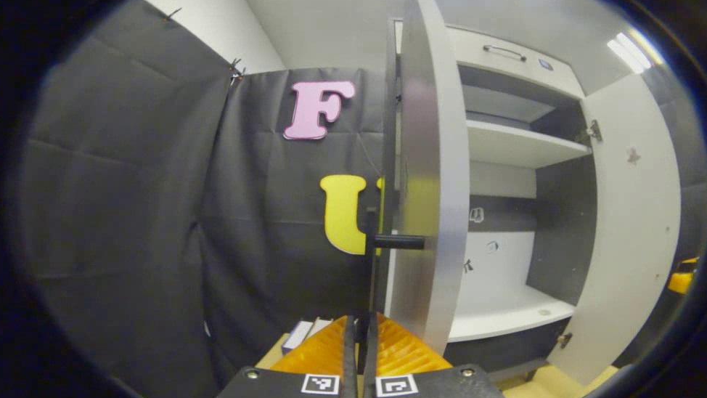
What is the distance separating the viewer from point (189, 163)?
16.9 cm

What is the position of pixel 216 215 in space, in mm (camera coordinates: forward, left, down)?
(190, 128, 17)

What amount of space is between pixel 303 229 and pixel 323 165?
0.060 meters

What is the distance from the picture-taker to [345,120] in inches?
7.22

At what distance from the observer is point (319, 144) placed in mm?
184

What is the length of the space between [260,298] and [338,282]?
75 mm

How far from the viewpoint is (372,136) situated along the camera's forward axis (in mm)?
180

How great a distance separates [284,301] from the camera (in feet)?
0.584

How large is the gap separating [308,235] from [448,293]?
130mm

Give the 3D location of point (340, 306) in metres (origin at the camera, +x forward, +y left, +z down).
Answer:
(0.176, 0.011, 0.102)

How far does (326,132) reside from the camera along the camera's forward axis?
185 millimetres

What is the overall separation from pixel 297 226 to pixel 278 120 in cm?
10.8

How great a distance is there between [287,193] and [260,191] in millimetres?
25

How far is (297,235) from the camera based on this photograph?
0.180 meters

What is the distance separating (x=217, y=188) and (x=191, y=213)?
37mm

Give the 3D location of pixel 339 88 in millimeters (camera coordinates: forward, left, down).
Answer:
(188, 14, -113)

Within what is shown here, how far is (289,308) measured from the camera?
178 millimetres

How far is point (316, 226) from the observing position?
0.588ft
